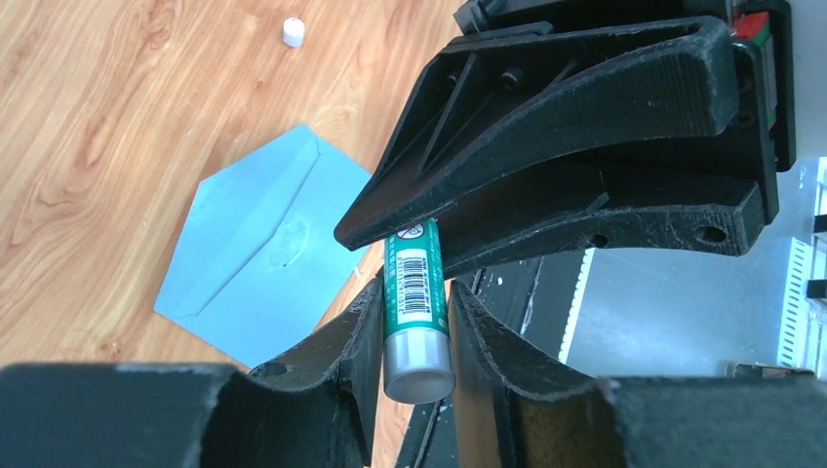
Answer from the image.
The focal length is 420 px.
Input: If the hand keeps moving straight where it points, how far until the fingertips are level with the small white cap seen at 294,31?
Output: Around 34.4cm forward.
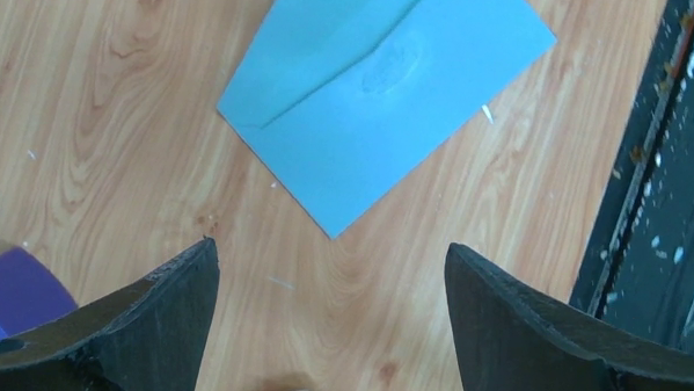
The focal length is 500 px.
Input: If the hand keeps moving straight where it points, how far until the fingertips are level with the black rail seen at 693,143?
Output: Around 18.5cm forward.
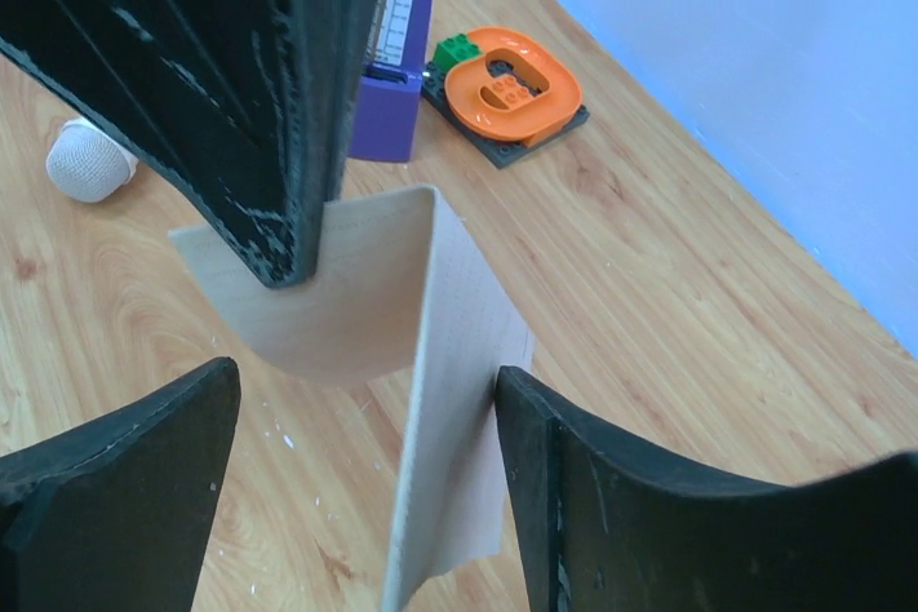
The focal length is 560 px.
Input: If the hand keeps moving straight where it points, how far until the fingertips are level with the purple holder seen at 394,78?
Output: Around 31.0cm forward.
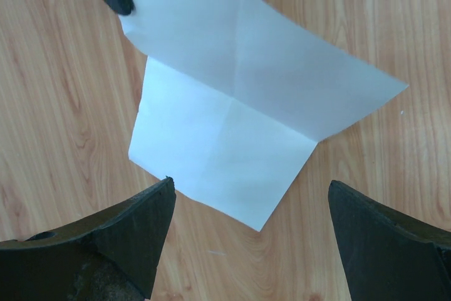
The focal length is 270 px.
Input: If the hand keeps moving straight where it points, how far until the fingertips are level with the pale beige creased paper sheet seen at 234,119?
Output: Around 8.6cm forward.
